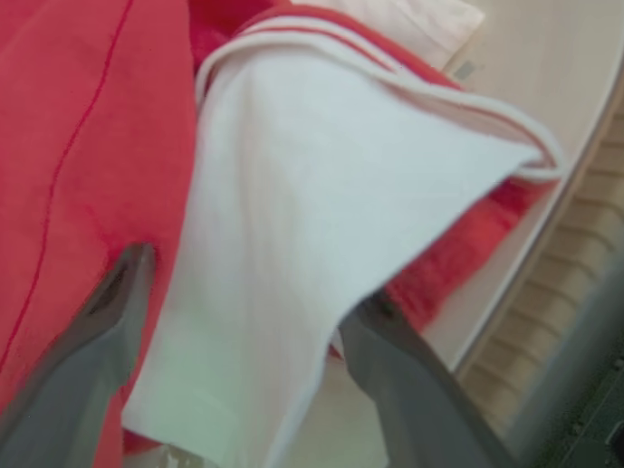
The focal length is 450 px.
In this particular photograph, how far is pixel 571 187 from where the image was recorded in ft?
0.339

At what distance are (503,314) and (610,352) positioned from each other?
24.9cm

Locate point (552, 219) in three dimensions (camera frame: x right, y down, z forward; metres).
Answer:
(0.050, -0.003, 0.103)

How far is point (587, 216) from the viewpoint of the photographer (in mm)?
98

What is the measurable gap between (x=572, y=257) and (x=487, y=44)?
7.0 cm

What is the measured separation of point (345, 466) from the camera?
104mm

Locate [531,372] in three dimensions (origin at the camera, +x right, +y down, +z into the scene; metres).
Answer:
(0.041, 0.026, 0.092)

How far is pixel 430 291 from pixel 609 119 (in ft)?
0.172

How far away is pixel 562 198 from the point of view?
0.103 metres

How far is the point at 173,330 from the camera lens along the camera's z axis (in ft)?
0.341

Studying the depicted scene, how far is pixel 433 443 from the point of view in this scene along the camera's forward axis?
0.069 meters

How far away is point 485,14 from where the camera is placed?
0.446ft

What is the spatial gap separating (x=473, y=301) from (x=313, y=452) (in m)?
0.051

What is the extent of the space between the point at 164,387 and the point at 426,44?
129 millimetres

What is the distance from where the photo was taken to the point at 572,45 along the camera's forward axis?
115mm

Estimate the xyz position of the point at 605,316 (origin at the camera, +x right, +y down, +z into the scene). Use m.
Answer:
(0.173, 0.049, 0.293)

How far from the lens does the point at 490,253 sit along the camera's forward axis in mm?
105
